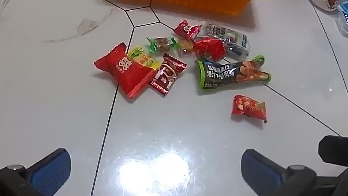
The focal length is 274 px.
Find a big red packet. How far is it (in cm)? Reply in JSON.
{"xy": [126, 69], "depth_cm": 34.1}
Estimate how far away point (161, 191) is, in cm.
28.1
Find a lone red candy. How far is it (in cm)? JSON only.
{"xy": [249, 108], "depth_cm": 33.3}
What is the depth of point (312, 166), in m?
0.31
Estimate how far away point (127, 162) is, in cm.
29.7
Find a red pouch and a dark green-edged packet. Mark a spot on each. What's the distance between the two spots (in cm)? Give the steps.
Red pouch: pixel (209, 47), depth ~ 35.9 cm
Dark green-edged packet: pixel (231, 73), depth ~ 35.9 cm
Difference in the image plane ~ 4.5 cm
Depth difference = 35.9 - 35.9 = 0.0 cm
Total distance = sqrt(difference in the image plane**2 + depth difference**2) = sqrt(4.5**2 + 0.0**2) = 4.5 cm
